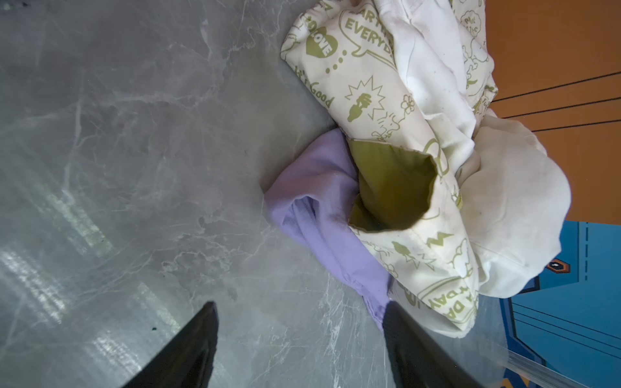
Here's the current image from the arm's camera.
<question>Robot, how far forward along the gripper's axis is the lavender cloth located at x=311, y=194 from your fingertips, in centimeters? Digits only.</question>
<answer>7.9</answer>
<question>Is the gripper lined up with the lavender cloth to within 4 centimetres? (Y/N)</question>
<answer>Y</answer>
